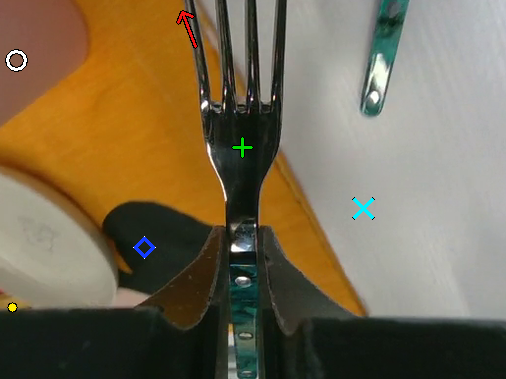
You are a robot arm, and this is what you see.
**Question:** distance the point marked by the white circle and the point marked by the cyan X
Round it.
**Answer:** 22 centimetres

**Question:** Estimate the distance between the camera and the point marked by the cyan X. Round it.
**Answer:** 26 centimetres

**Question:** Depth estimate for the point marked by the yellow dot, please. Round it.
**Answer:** 52 centimetres

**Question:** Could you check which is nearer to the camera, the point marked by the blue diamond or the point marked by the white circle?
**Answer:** the point marked by the white circle

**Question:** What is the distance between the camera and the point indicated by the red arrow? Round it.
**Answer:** 21 centimetres

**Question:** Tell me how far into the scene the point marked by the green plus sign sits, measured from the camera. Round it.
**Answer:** 12 centimetres

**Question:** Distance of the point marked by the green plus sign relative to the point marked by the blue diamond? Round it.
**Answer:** 25 centimetres

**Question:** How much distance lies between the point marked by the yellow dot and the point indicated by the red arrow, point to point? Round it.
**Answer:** 49 centimetres

